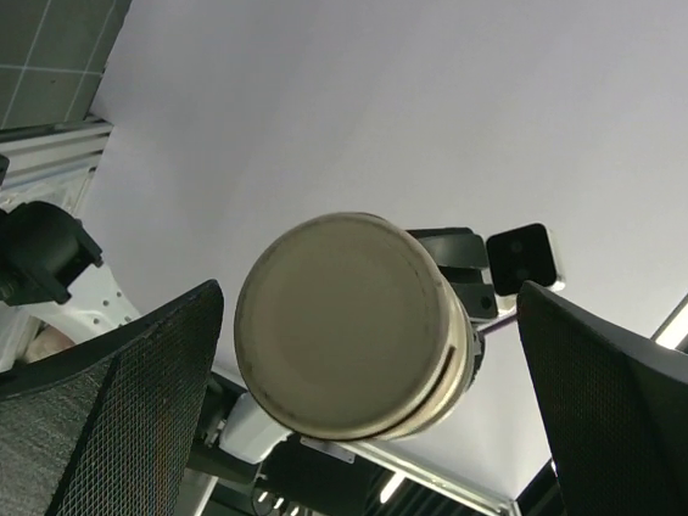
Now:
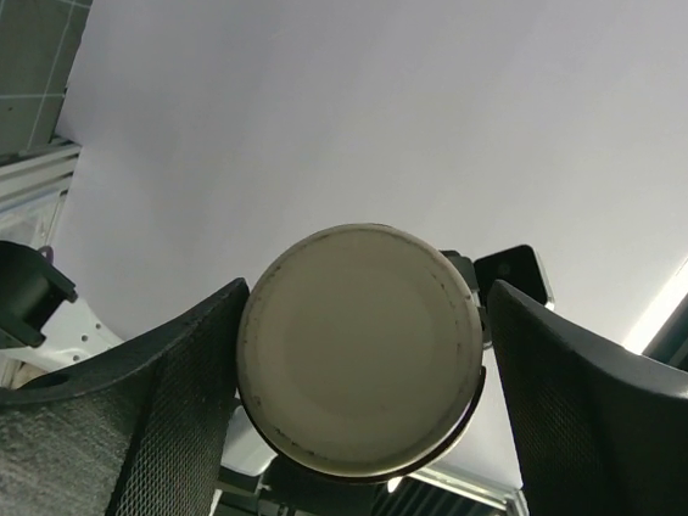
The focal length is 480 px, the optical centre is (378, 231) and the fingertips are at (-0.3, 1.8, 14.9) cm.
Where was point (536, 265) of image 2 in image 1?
[548, 243]
